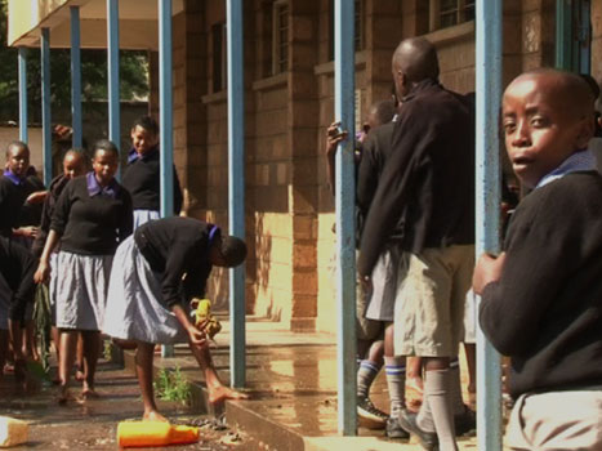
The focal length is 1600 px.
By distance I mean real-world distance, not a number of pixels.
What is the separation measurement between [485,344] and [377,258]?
1.14m

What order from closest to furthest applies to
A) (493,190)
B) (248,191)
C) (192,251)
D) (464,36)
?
(493,190), (192,251), (464,36), (248,191)

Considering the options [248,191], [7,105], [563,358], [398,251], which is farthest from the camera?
[7,105]

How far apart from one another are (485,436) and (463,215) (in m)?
1.29

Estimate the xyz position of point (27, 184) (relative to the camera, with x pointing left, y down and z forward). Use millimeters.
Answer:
(2067, -307, 12133)

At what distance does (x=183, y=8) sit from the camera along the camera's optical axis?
17635mm

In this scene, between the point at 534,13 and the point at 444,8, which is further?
the point at 444,8

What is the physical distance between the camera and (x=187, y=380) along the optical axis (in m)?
10.6

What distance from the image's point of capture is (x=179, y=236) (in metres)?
8.61

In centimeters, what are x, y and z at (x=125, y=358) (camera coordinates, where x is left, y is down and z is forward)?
(141, 107, 1292)

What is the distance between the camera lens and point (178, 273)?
8615 mm

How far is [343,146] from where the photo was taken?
7807 millimetres

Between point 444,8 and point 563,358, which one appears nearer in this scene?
point 563,358

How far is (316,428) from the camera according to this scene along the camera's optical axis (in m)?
8.19

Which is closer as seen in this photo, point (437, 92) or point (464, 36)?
point (437, 92)

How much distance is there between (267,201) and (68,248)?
478 centimetres

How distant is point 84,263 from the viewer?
10871 millimetres

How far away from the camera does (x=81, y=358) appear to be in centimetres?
1174

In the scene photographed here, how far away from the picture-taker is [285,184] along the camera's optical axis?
48.6 ft

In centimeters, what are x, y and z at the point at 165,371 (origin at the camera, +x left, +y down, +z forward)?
(92, 100, 1095)

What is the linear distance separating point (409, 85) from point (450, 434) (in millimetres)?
1520

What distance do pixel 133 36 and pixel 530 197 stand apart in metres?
16.5

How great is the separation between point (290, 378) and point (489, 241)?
15.4ft
